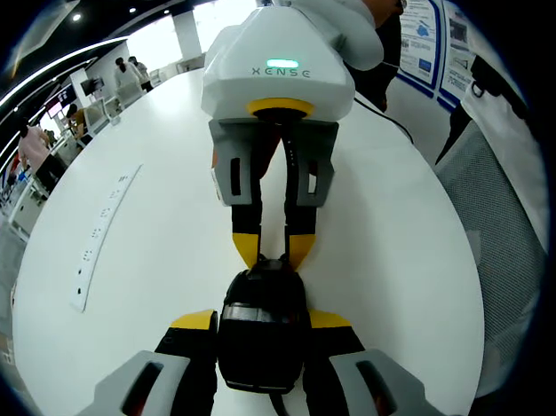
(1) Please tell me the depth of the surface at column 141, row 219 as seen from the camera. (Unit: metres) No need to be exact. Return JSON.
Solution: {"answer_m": 0.22}
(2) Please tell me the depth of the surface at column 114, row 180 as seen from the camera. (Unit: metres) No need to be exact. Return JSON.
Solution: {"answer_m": 0.29}
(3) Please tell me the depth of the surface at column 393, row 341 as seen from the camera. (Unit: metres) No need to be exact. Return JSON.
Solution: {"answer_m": 0.12}
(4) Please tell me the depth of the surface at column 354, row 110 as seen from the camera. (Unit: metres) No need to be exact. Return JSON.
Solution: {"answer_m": 0.41}
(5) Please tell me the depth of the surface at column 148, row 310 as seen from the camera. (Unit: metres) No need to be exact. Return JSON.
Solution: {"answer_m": 0.15}
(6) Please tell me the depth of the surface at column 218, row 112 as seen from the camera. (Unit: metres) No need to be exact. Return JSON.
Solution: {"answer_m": 0.09}
